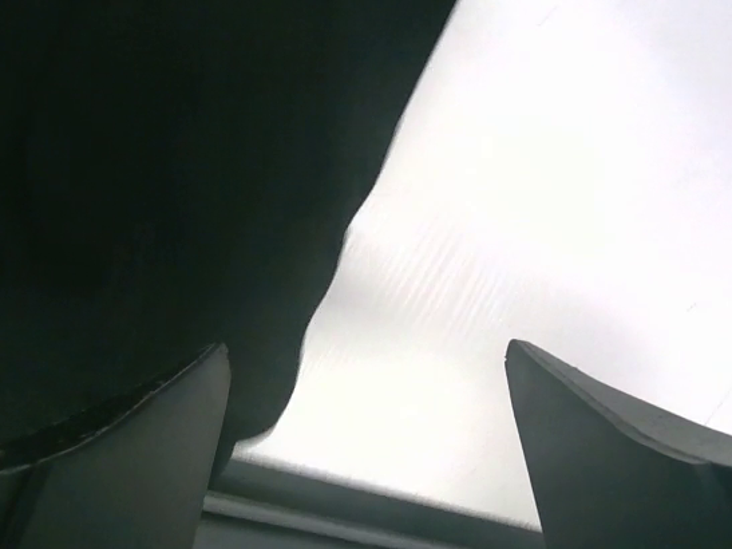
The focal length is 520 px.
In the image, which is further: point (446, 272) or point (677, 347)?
point (677, 347)

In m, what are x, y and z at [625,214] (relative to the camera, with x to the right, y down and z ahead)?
(0.154, -0.035, 0.304)

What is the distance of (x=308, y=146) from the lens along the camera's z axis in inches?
9.11

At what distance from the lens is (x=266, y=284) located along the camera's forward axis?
23.9cm

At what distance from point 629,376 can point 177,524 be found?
0.320m

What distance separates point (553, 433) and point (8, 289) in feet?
0.665

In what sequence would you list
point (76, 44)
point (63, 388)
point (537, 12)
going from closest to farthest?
point (76, 44)
point (63, 388)
point (537, 12)

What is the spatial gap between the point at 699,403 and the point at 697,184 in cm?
16.6

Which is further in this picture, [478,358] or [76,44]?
[478,358]

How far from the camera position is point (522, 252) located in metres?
0.287

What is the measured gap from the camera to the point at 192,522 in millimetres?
116

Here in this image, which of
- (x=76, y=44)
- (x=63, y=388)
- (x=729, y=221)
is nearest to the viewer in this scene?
(x=76, y=44)

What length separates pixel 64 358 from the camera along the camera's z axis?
21.3cm

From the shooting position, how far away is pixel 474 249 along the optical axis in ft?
0.910

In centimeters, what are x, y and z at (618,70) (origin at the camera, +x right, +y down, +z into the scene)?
(13.5, -10.9, 27.6)

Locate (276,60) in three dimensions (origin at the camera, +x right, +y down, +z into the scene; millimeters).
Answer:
(-37, -88, 217)

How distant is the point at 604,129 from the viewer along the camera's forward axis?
0.283 metres

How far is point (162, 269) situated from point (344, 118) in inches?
4.04

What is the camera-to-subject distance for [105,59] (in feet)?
0.633

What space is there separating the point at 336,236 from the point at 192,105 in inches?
3.32

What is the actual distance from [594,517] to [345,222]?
7.09 inches

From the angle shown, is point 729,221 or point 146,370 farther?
point 729,221

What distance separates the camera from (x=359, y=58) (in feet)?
0.756
